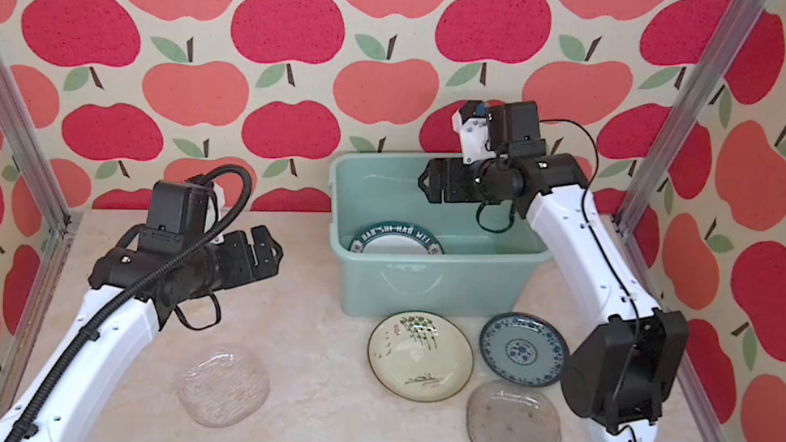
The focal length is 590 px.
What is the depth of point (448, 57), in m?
1.016
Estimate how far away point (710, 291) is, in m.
1.000
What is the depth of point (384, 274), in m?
1.085
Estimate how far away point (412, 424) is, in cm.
94.8
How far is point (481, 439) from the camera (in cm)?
92.1
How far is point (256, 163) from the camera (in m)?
1.177
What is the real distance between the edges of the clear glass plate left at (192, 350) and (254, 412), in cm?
15.3
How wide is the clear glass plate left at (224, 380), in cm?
14.9
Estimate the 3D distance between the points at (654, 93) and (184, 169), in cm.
87.3
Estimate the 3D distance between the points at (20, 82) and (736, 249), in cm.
122.8
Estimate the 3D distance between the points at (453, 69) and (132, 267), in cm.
71.8
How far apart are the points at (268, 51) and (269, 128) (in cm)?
15.5
